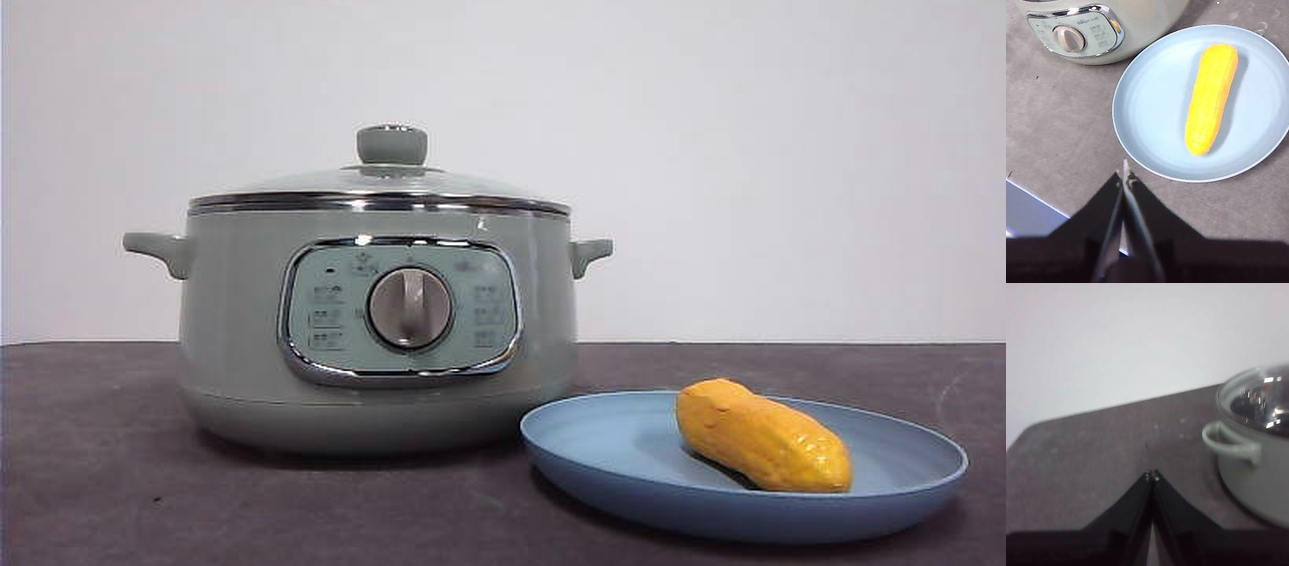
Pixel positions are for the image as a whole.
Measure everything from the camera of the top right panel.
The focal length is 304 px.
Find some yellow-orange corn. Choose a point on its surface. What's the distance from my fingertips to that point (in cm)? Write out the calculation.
Where the fingertips would meet: at (1124, 178), depth ≈ 13.4 cm
Yellow-orange corn: at (1211, 97), depth ≈ 31.6 cm
Ahead = object depth - fingertip depth = 31.6 - 13.4 = 18.2 cm
Right of the fingertips ≈ 9.1 cm
Down from the fingertips ≈ -4.9 cm
Distance = √(ahead² + right² + down²) = √(18.2² + 9.1² + (-4.9)²) = 20.9 cm
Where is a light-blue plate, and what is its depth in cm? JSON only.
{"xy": [1146, 103], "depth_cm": 38.4}
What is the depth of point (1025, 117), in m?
0.454
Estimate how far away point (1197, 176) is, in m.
0.310
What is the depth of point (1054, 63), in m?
0.487
